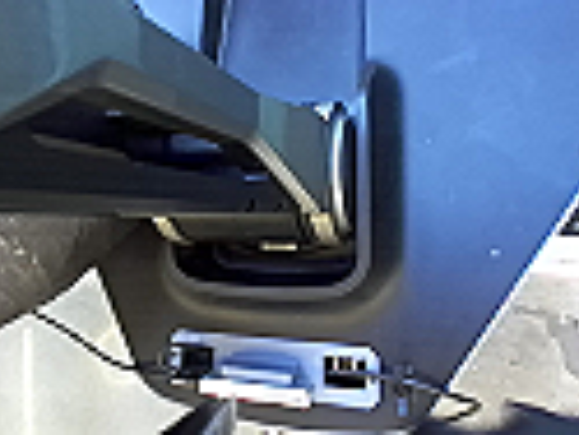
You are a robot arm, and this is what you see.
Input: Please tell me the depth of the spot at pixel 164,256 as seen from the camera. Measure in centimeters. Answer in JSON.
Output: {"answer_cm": 46}
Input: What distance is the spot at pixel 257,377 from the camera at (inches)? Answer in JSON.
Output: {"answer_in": 15}
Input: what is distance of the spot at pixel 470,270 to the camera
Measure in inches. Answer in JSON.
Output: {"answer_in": 14}
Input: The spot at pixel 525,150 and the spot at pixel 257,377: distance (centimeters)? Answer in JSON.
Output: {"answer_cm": 31}
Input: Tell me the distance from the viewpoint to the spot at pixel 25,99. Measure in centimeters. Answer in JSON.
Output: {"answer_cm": 12}
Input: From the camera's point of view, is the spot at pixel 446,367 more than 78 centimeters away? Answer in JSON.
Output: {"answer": false}
